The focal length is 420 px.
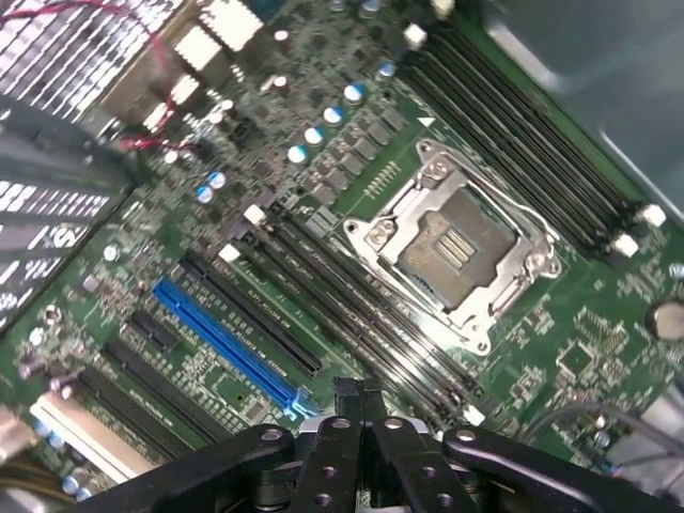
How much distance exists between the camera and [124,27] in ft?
0.517

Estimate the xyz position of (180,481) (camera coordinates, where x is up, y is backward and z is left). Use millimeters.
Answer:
(-43, -81, 31)

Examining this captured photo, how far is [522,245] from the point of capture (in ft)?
0.721

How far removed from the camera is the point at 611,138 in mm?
215

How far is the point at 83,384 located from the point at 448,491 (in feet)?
0.666

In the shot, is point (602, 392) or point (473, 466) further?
point (602, 392)

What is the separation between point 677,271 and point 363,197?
0.584 ft

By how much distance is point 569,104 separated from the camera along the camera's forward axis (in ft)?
0.712

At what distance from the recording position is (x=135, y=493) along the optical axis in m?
0.077

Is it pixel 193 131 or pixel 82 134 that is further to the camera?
pixel 193 131

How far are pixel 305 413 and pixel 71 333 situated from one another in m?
0.130

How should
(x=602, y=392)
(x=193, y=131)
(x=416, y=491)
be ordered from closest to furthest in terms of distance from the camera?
(x=416, y=491)
(x=193, y=131)
(x=602, y=392)

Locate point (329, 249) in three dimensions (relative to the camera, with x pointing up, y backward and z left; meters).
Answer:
(0.006, -0.218, 0.006)

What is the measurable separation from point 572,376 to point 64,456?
279 millimetres

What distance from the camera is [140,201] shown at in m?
0.216

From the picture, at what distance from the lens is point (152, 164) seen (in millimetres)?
215

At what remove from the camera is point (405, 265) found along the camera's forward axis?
0.723 ft

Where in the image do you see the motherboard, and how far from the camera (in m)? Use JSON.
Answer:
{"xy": [353, 149], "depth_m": 0.216}
